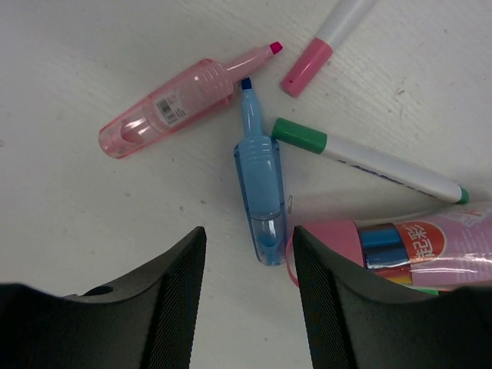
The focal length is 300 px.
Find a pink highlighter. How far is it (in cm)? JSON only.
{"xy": [202, 88], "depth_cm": 16.1}
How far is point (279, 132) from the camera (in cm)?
17.1
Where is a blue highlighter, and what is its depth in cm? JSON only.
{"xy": [257, 154], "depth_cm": 17.1}
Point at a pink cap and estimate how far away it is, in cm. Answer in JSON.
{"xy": [317, 54], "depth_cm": 15.6}
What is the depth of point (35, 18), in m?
0.165
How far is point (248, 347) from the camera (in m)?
0.238
